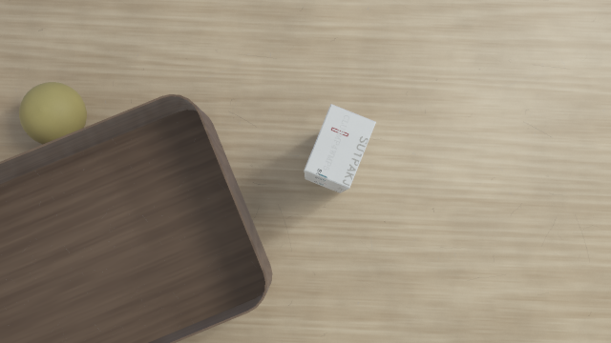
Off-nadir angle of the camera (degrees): 3
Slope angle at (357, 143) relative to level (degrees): 0
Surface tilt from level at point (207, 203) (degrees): 0
